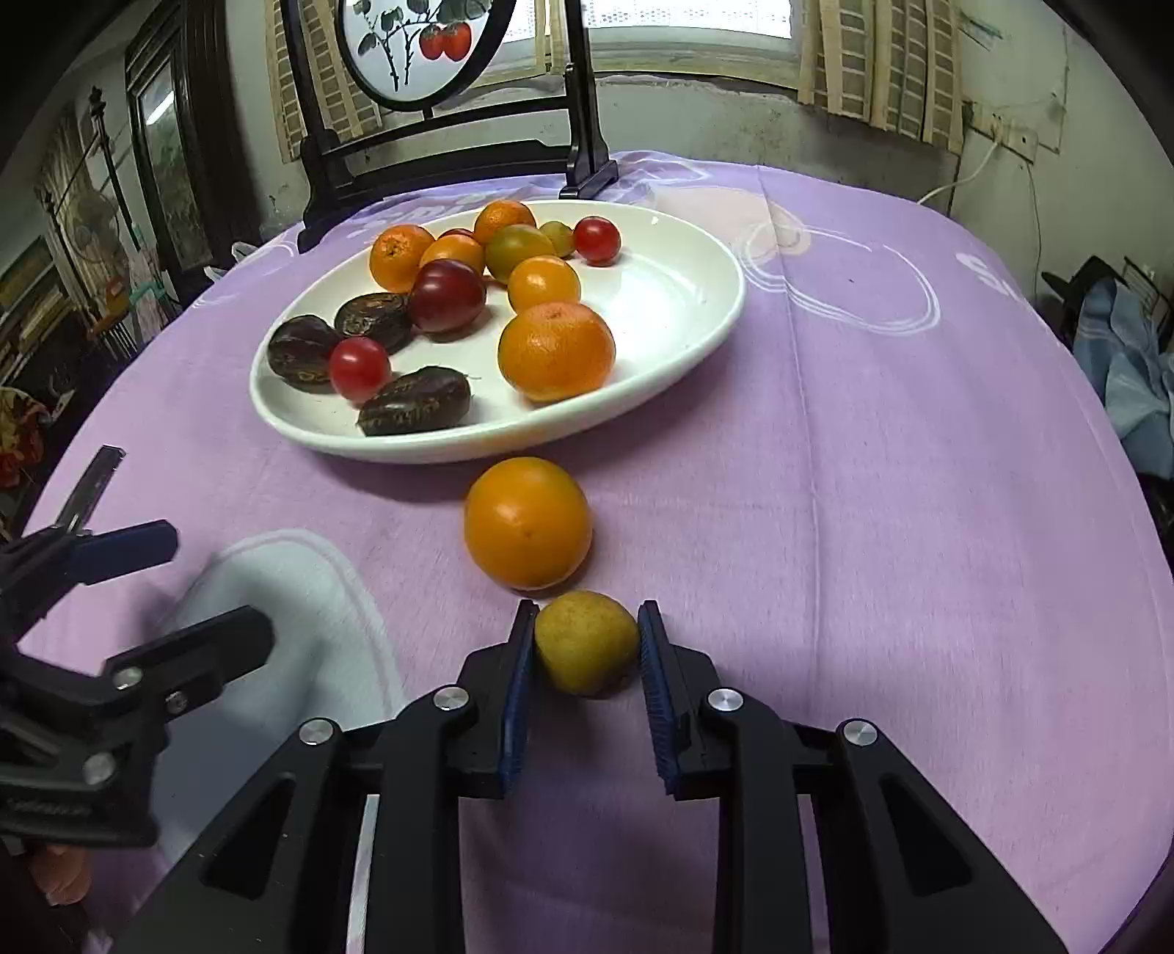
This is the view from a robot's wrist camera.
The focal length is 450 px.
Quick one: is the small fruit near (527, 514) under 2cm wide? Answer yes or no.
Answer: No.
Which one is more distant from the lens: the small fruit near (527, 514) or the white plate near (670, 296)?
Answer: The white plate.
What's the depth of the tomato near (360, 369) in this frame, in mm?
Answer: 166mm.
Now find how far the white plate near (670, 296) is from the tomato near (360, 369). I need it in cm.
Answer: 15.5cm.
